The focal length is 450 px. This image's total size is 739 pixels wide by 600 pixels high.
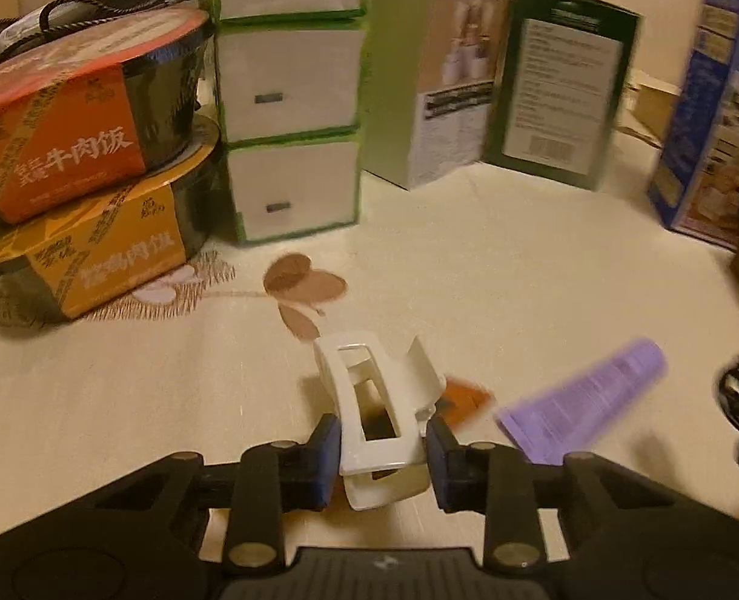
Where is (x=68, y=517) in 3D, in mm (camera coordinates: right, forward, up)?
(-53, 59, -37)

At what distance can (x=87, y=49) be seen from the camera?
0.642ft

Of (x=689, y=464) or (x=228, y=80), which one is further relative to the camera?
(x=228, y=80)

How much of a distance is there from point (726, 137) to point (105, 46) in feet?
1.644

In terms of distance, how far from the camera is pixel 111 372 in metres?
0.245

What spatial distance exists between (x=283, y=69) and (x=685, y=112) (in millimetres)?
397

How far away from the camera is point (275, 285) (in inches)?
12.03

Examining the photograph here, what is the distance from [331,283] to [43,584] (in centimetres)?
27.1

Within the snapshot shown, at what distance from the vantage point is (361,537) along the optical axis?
0.602ft

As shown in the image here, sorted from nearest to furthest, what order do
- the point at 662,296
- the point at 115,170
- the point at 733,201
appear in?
1. the point at 115,170
2. the point at 662,296
3. the point at 733,201

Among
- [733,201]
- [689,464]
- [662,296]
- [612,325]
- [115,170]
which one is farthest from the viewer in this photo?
[733,201]

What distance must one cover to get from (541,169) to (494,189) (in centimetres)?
7.4

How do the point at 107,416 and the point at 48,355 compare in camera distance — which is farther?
the point at 48,355

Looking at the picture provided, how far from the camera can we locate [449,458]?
0.109m

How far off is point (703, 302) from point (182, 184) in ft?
1.367

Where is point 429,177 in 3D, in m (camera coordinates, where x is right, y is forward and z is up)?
(0.057, 0.417, 0.117)

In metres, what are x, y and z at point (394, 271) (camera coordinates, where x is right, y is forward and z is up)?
(0.017, 0.322, 0.020)

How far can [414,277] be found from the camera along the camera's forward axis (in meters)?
0.316

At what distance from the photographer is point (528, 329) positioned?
0.283 meters

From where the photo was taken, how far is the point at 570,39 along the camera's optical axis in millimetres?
346

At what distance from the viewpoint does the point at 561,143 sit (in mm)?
419

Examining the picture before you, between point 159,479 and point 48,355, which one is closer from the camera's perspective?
point 159,479

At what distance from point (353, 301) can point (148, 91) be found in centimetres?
18.4
